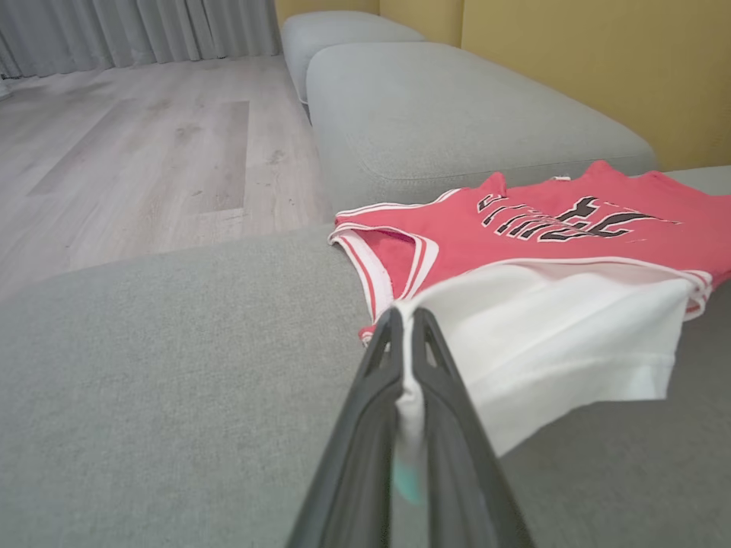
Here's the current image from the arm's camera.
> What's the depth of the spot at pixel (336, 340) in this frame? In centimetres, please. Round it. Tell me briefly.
Roughly 25 cm from the viewpoint.
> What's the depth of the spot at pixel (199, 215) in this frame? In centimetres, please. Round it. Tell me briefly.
Roughly 115 cm from the viewpoint.
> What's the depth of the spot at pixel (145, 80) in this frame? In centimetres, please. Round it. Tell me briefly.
Roughly 256 cm from the viewpoint.
